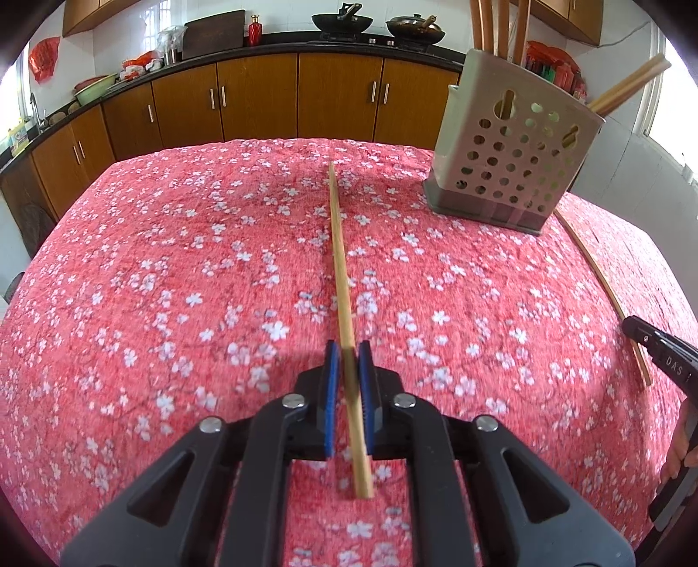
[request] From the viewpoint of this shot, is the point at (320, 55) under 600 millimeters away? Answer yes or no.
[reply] No
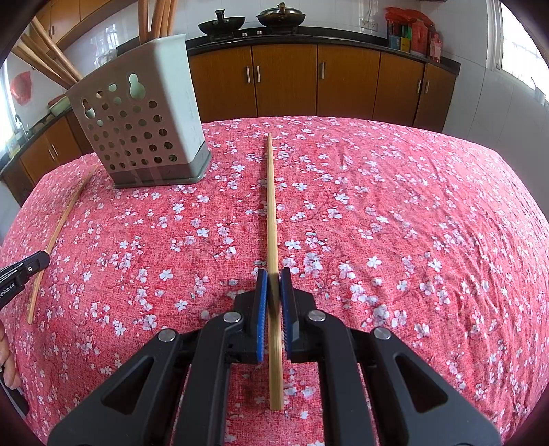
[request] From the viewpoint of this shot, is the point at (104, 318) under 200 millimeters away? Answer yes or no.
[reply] Yes
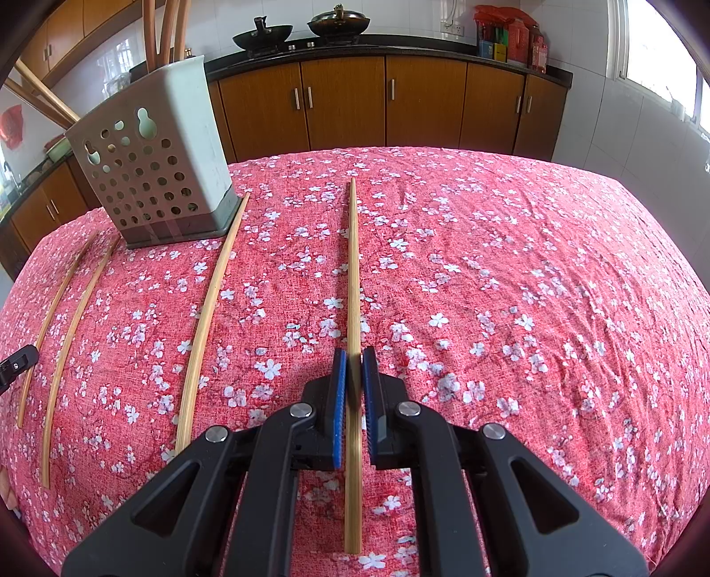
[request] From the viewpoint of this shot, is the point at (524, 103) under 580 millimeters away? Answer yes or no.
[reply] No
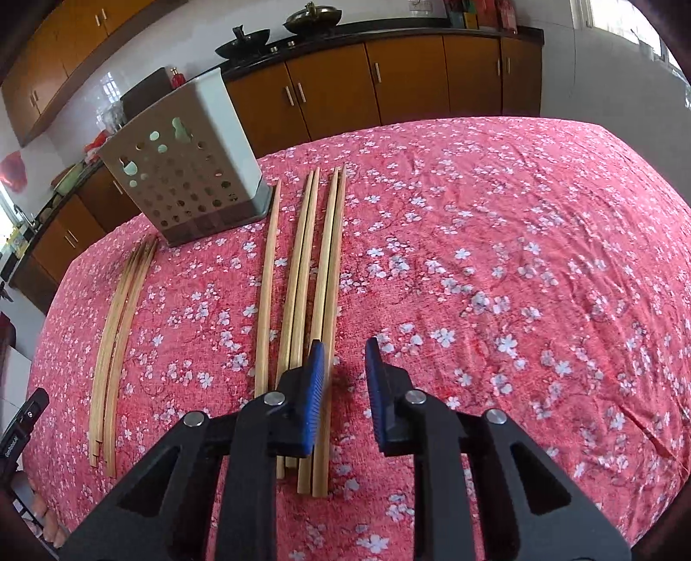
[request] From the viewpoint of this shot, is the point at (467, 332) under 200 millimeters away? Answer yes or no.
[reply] Yes
